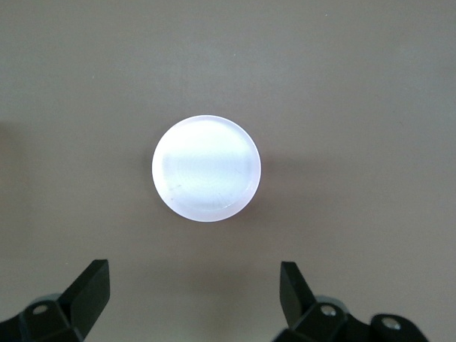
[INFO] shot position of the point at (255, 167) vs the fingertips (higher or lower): higher
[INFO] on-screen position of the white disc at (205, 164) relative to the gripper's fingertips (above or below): above
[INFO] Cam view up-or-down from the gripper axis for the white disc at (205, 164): up
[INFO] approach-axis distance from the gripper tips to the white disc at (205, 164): 34.9 centimetres
